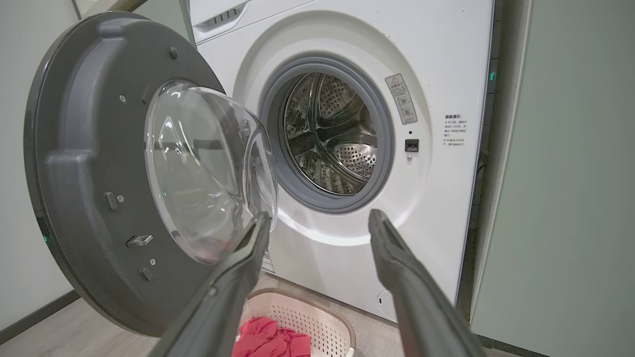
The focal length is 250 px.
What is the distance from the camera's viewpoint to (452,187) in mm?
390

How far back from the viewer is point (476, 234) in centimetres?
44.3

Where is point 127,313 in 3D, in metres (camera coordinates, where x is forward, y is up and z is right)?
(0.215, -0.121, -0.172)

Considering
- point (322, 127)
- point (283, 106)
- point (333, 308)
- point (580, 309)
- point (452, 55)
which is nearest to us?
point (452, 55)

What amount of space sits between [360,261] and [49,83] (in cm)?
56.8

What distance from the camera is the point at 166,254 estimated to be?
0.254 meters

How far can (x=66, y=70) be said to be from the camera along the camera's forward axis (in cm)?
19.0

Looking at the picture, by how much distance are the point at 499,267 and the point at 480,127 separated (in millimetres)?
250

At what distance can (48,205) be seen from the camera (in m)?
0.172

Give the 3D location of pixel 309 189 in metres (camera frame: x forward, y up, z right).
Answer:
(0.622, -0.024, -0.017)

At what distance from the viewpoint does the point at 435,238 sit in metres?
0.442

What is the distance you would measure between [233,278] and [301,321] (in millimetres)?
584

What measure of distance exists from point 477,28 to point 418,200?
268mm

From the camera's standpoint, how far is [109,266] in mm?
195

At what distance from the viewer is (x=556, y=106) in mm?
289

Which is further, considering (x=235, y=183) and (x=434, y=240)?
(x=434, y=240)

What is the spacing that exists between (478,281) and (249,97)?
0.612 m

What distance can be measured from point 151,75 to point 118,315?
0.794 ft

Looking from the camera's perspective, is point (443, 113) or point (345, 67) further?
point (345, 67)

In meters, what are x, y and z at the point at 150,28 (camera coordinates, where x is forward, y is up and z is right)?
(0.263, 0.172, -0.187)

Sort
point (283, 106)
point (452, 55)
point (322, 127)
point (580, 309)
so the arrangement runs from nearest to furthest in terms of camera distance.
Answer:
point (452, 55)
point (580, 309)
point (283, 106)
point (322, 127)

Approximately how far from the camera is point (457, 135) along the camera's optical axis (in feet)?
1.165

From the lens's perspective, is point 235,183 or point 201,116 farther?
point 235,183
